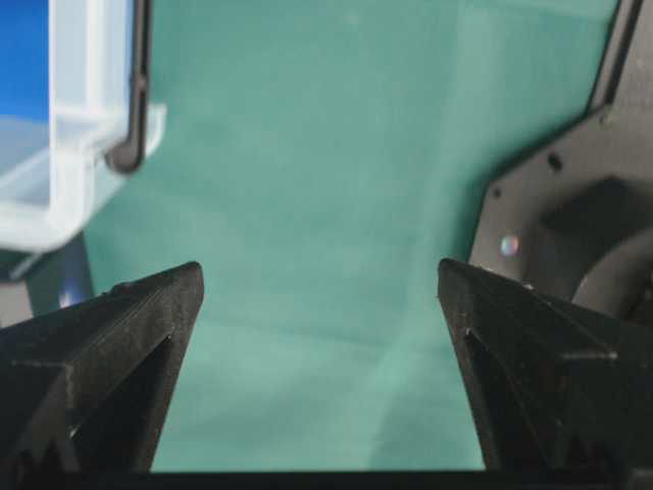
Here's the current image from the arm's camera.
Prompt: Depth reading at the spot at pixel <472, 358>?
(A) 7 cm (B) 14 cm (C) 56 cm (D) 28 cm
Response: B

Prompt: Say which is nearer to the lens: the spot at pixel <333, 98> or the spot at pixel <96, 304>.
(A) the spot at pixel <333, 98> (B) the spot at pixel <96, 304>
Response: B

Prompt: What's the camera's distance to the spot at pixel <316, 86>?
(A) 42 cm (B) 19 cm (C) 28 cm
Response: A

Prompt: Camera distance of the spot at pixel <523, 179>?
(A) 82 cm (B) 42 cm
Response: B

